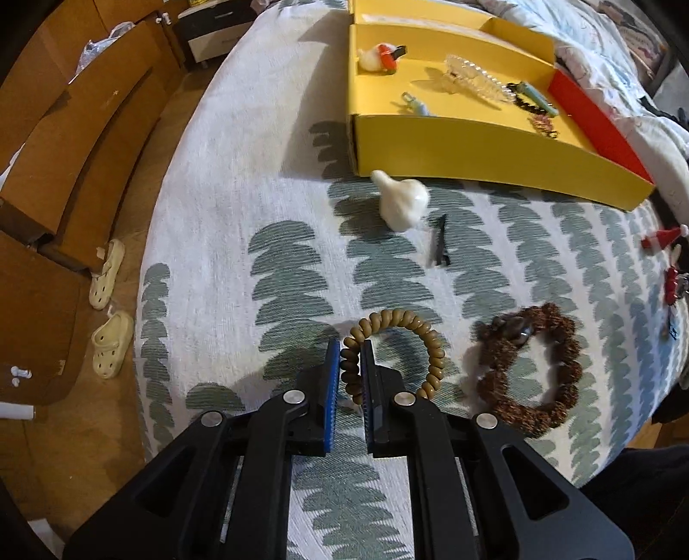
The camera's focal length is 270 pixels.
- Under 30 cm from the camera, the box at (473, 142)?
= yes
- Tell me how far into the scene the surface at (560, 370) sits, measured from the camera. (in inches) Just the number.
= 5.5
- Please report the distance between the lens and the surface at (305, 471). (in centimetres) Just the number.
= 11.8
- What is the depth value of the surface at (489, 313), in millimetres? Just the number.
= 159
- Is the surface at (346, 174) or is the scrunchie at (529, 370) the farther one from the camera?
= surface at (346, 174)
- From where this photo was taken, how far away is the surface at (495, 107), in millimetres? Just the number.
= 212
